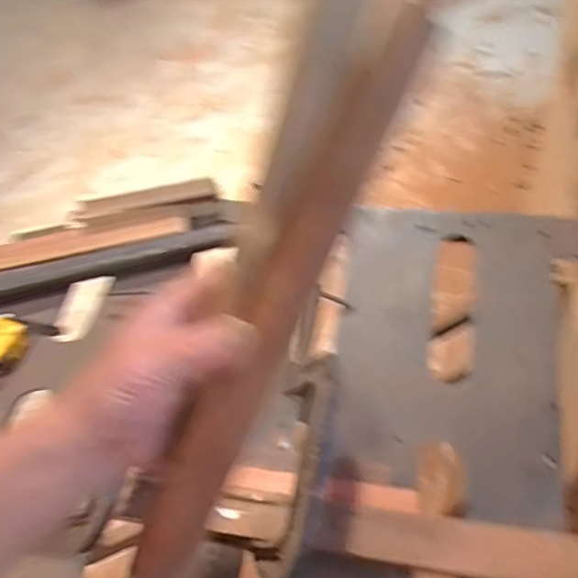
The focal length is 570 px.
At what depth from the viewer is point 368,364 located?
612 mm

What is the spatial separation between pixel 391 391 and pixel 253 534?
197 mm

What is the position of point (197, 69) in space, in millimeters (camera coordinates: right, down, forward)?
(-351, -849, 2202)

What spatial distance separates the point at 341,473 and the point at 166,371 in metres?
0.273

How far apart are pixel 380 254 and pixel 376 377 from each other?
0.156m

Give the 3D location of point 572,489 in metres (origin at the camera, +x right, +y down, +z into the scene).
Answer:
(0.419, 0.296, 0.824)

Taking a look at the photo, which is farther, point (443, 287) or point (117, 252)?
point (117, 252)

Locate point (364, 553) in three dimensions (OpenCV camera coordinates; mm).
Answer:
(62, 215, 469)

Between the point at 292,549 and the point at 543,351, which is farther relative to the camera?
the point at 543,351

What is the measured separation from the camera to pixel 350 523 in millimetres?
481

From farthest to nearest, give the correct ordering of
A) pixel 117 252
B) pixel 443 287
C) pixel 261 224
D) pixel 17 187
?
1. pixel 17 187
2. pixel 117 252
3. pixel 443 287
4. pixel 261 224

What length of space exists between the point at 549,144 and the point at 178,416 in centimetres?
155.5

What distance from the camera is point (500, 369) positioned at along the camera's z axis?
1.914 ft

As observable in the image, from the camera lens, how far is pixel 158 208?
0.726m

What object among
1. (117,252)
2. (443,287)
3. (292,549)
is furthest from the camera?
(117,252)

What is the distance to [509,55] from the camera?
1.848 m

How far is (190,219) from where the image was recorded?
2.368 ft

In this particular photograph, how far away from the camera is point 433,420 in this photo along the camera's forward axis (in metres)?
0.574

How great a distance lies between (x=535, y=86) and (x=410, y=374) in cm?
157.3

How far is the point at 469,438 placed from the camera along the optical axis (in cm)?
55.5

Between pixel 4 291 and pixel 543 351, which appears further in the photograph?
pixel 4 291

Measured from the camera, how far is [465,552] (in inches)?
18.05

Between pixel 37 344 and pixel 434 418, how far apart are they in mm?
457
